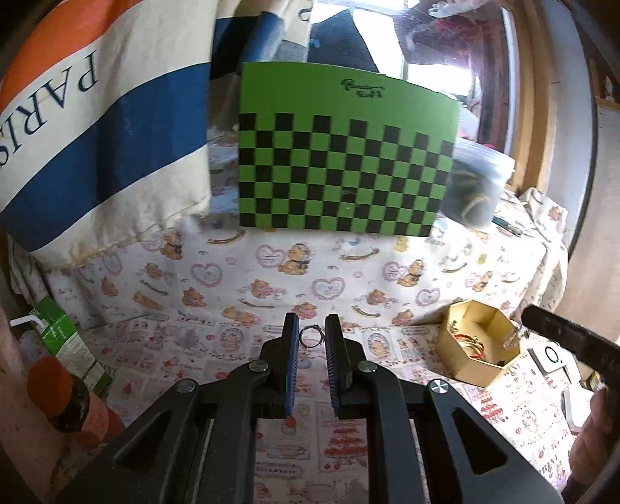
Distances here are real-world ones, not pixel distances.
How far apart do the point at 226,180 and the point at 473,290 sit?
1.214 ft

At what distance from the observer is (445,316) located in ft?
0.915

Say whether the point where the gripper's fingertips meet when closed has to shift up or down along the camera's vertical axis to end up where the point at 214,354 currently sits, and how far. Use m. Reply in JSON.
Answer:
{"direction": "down", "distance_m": 0.070}

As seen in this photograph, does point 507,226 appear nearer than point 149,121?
No

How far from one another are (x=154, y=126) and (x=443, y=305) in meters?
0.365

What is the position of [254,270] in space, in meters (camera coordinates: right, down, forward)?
(-0.054, 0.011, 0.237)

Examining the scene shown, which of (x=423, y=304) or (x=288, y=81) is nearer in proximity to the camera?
(x=288, y=81)

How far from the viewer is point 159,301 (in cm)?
25.7

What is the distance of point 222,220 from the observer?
0.210m

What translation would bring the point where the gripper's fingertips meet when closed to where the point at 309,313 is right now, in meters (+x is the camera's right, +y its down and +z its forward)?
(0.002, 0.030, 0.145)

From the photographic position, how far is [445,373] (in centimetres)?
22.6

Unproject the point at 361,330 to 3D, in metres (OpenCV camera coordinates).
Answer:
(0.067, 0.090, 0.285)

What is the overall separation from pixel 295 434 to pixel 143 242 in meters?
0.241

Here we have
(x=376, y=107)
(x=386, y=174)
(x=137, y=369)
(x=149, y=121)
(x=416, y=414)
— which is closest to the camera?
(x=416, y=414)

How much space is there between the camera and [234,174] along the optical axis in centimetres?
28.6

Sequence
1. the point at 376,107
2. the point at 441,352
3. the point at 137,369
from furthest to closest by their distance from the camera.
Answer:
1. the point at 441,352
2. the point at 137,369
3. the point at 376,107

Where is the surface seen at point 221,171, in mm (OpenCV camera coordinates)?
(-115, -115, 286)

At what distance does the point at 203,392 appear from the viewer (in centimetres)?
6.6

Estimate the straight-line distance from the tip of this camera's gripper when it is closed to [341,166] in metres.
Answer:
0.112

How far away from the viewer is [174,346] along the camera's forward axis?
23.3 centimetres

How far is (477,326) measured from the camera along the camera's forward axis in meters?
0.284

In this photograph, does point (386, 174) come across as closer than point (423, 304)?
Yes

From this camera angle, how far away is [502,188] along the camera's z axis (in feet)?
0.715

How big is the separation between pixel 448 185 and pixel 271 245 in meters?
0.231

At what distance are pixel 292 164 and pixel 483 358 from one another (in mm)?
326

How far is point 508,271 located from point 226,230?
37.3 cm

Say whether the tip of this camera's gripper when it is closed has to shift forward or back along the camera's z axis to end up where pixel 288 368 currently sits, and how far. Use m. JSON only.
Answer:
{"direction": "back", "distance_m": 0.053}
